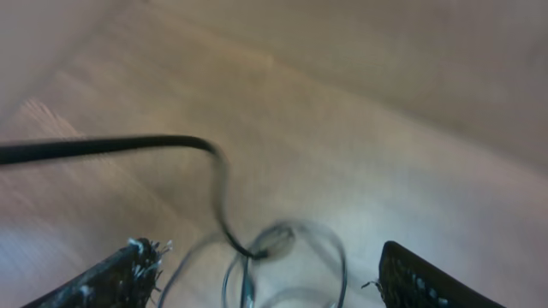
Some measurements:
From the lens, the point at (72, 111) is about 0.648m away.
The distance between the camera and the point at (185, 24) comes out to 0.697m.
The scene depth at the point at (200, 88) is 0.603m.
The z-distance from the camera to the point at (371, 127) is 0.494m.
Relative to the camera, the point at (183, 293) sits at a depth of 0.440m.
